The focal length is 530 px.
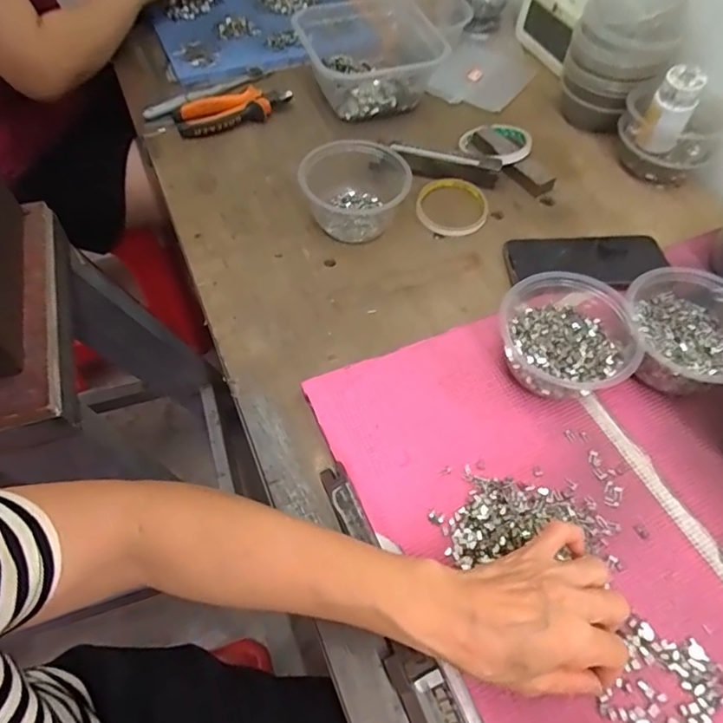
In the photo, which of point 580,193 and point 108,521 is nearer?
point 108,521

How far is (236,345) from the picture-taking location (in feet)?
1.64

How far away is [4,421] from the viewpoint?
1.620ft

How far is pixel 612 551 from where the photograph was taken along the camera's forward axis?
0.40m

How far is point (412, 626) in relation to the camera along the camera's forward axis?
1.026ft

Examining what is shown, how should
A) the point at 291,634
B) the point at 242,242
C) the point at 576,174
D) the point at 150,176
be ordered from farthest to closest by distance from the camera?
the point at 291,634 → the point at 150,176 → the point at 576,174 → the point at 242,242

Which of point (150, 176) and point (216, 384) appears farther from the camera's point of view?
point (216, 384)

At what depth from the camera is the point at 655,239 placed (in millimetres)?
574

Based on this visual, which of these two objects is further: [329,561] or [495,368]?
[495,368]

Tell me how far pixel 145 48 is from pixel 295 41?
207 millimetres

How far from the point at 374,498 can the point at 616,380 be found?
0.694 ft

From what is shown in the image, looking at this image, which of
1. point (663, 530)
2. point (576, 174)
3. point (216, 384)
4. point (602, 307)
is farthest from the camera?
point (216, 384)

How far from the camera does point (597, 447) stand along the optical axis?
44.4 centimetres

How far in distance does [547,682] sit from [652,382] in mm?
266

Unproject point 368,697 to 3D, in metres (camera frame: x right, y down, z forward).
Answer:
(0.004, 0.228, 0.359)

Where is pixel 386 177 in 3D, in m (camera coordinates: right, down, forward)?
(0.029, -0.215, 0.616)

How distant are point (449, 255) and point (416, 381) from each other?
0.553 ft

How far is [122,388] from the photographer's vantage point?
106.0cm

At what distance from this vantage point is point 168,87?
687 mm

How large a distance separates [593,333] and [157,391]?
2.862ft

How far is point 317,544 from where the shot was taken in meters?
0.34

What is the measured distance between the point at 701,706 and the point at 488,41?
845 mm

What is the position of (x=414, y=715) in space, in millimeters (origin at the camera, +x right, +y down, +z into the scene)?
(34, 227, 339)
